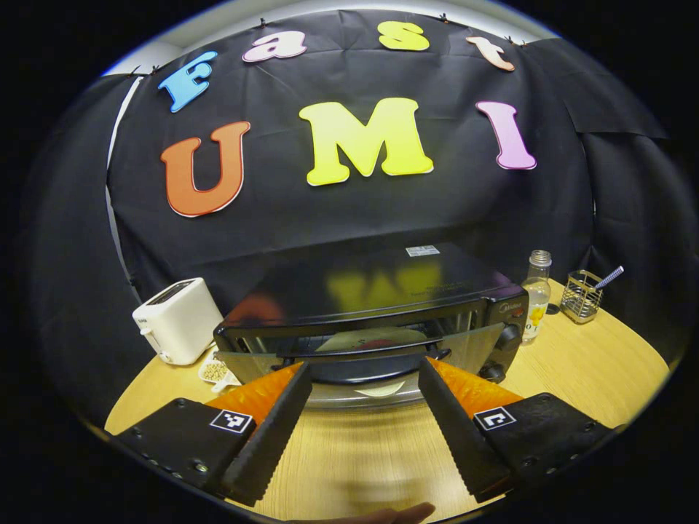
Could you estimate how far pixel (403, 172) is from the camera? Roughly 539mm from the viewpoint.
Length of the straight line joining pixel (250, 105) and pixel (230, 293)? ~621mm
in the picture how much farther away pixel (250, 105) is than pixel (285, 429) Around 389mm, I think.
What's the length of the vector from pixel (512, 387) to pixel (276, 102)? The distance is about 874mm.
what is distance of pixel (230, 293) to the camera I'd estimate 600mm.
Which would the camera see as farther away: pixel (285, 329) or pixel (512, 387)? Probably pixel (512, 387).
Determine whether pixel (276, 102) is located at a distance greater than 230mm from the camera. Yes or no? yes
